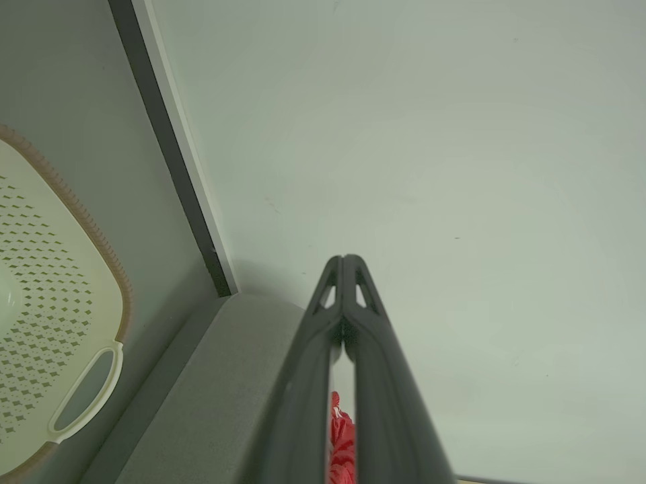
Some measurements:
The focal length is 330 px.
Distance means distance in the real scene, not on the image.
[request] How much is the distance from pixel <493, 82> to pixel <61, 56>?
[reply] roughly 58.3 centimetres
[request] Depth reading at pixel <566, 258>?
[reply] Approximately 50.5 centimetres.
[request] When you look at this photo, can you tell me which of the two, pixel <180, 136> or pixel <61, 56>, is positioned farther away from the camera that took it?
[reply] It's pixel <180, 136>.
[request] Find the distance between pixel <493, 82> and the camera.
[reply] Roughly 41.7 centimetres from the viewpoint.
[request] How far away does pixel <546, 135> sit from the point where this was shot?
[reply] Estimated at 42.8 centimetres.
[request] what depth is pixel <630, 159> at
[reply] Roughly 40.9 centimetres from the viewpoint.
